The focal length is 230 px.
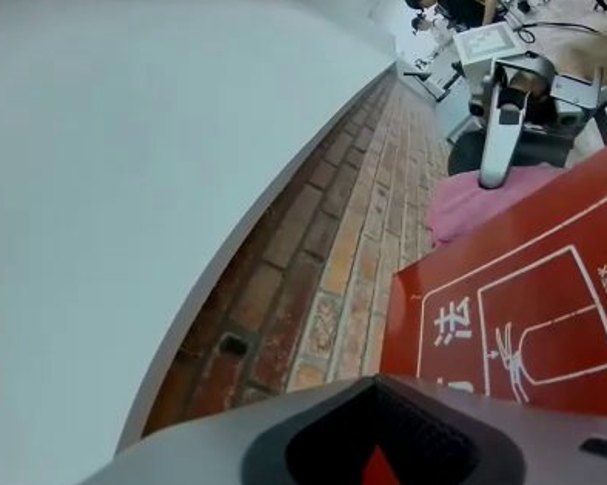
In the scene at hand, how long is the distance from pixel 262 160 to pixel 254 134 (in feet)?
0.200

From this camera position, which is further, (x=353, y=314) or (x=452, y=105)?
(x=452, y=105)

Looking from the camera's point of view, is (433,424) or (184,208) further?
(184,208)

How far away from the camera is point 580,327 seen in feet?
0.146

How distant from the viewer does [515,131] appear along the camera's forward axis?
0.459 ft

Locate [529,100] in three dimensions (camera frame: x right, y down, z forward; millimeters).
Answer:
(202, -147, 136)

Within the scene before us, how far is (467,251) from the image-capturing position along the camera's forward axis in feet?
0.352

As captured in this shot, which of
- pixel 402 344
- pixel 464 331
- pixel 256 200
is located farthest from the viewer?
pixel 256 200

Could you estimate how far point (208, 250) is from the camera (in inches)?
8.93

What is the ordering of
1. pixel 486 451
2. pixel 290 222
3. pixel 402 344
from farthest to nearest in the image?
pixel 290 222 > pixel 402 344 > pixel 486 451

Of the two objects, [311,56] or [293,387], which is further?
[311,56]

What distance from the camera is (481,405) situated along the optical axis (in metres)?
0.055

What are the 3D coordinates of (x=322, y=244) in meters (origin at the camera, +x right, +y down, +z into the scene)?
(0.038, 0.003, 0.474)

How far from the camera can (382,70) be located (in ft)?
4.143

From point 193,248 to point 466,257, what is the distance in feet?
0.740

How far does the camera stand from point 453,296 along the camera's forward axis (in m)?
0.104

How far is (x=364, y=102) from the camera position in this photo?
1.124 m

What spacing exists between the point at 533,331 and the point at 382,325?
0.375m

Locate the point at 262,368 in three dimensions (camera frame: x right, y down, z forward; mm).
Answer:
(-64, 175, 308)

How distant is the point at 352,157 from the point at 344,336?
1.839 feet

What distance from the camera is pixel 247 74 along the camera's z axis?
0.462m

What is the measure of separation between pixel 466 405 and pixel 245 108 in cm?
46.4

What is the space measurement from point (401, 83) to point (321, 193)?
2.402 metres
